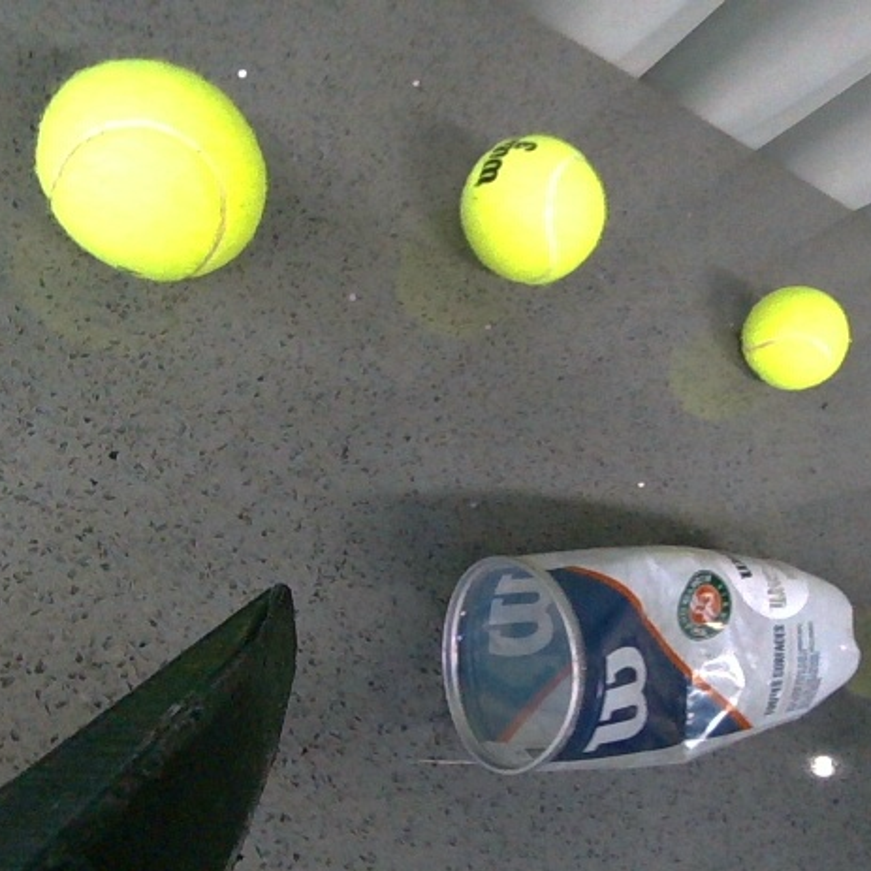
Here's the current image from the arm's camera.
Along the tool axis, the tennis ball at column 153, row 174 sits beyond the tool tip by 15.8 cm.
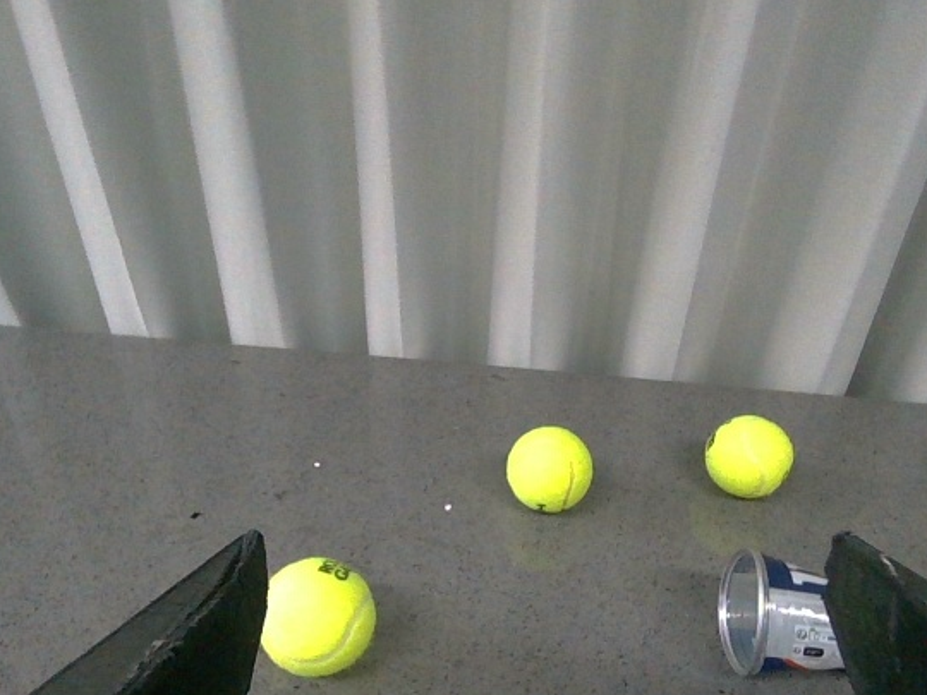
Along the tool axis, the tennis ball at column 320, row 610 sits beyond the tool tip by 19.9 cm.
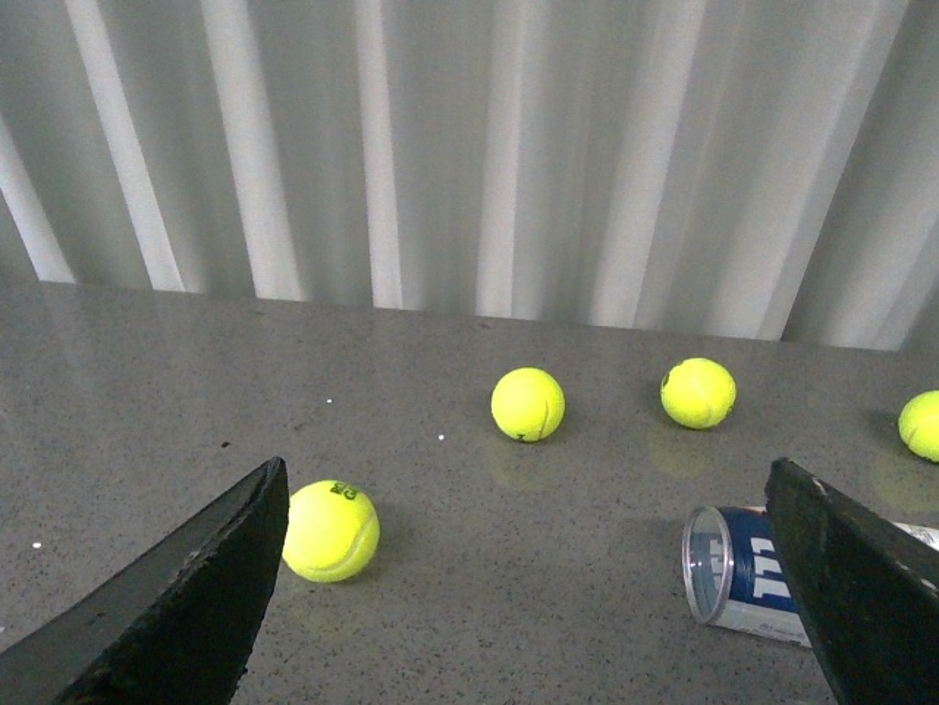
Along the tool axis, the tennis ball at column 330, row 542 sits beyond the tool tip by 19.1 cm.
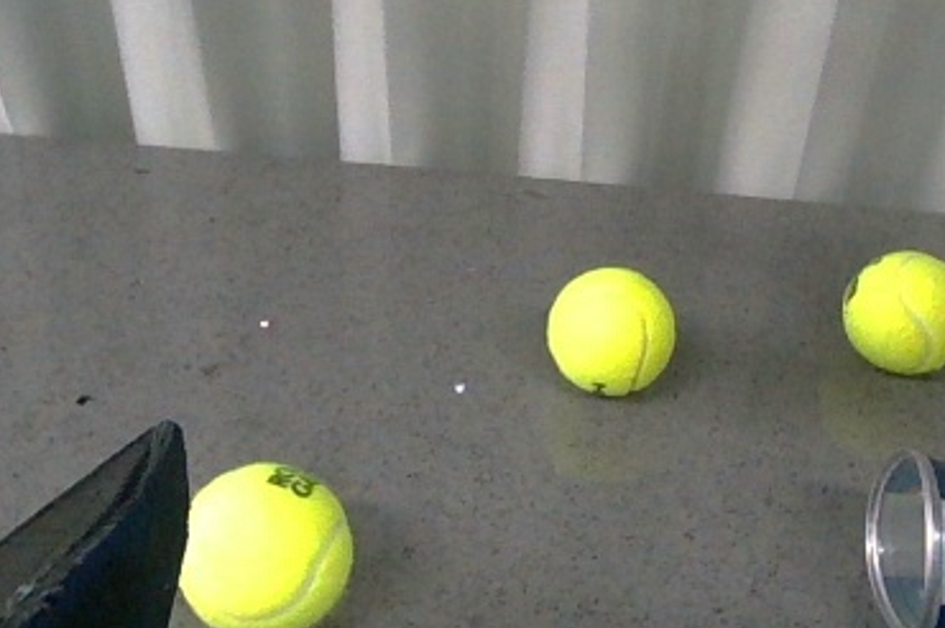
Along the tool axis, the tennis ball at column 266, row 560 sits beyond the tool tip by 19.3 cm.
